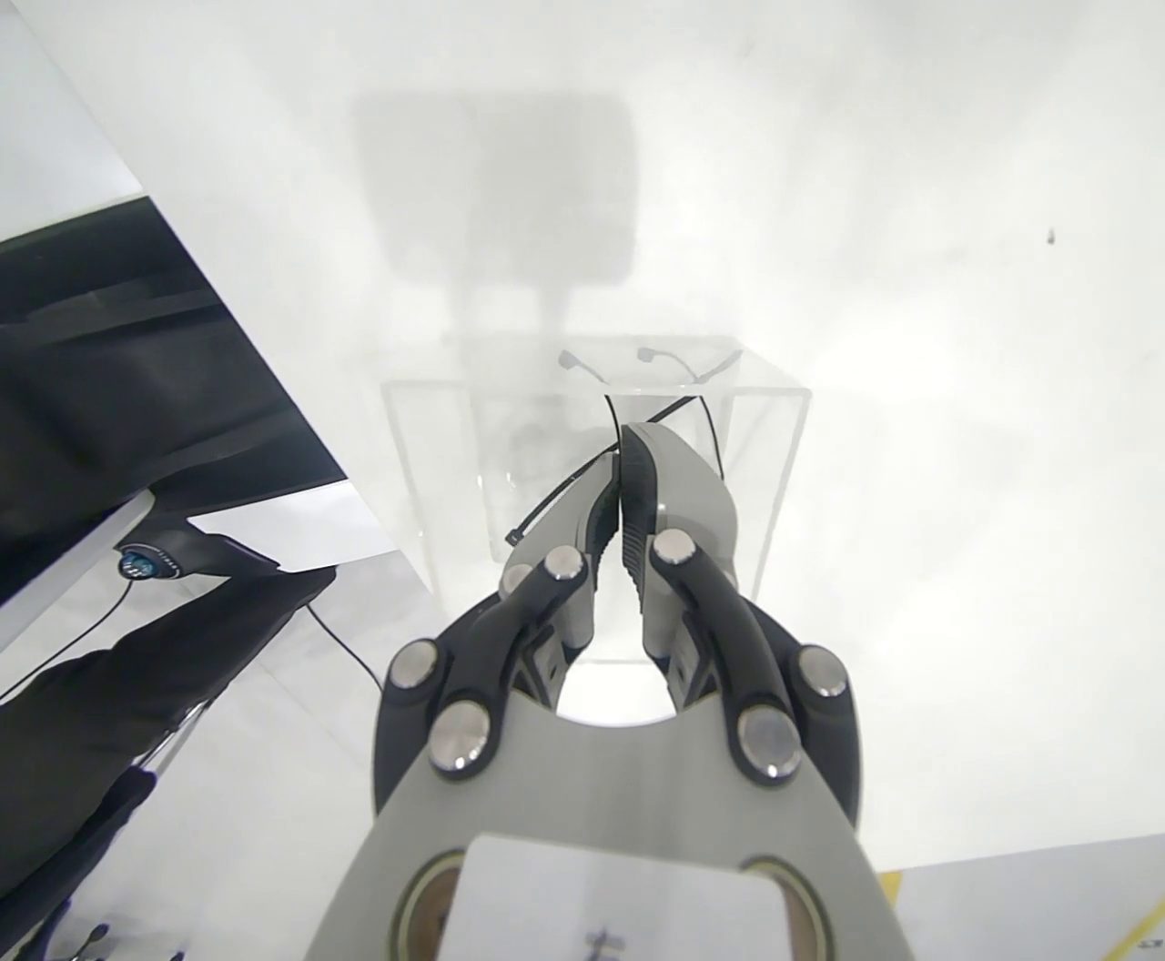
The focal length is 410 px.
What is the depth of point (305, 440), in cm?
50.0
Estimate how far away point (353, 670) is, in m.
1.179
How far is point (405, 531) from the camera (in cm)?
15.6
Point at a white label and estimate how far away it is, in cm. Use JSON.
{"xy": [528, 899], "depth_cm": 4.4}
